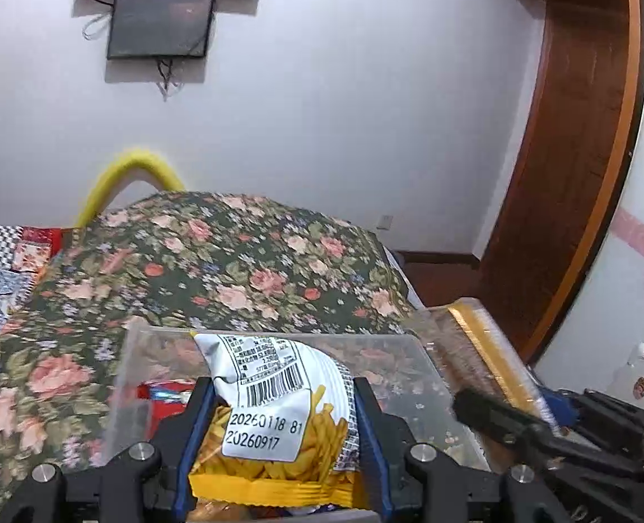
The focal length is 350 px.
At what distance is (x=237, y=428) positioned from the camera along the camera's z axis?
0.086 m

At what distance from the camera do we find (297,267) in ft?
2.025

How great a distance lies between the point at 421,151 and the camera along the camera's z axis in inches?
68.92

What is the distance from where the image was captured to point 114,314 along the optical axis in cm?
37.0

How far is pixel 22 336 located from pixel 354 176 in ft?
5.207

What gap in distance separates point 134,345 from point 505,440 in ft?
0.780

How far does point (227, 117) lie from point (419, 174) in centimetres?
105.7

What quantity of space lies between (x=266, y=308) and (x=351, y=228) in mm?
332

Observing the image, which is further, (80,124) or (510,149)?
(510,149)

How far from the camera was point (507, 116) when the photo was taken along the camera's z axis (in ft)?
5.971

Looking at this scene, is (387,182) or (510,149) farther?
(510,149)

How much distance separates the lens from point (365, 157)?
1658 millimetres

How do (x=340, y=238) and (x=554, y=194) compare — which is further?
(x=554, y=194)

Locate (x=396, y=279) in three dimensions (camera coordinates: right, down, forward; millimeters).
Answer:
(146, 33, 667)

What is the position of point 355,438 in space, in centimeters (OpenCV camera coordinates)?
(1.1, 5.2, 9.2)

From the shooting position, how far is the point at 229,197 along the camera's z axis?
0.712m

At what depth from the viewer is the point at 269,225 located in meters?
0.686

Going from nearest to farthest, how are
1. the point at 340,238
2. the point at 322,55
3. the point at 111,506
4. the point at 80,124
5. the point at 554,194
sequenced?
the point at 111,506, the point at 340,238, the point at 80,124, the point at 322,55, the point at 554,194

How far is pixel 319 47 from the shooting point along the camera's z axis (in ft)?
4.244

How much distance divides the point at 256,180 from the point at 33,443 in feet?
4.719

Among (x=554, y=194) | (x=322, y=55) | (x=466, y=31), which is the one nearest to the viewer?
(x=322, y=55)

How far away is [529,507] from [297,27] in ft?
5.155

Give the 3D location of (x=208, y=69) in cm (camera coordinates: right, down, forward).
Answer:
(-42.9, -79.0, 118.4)
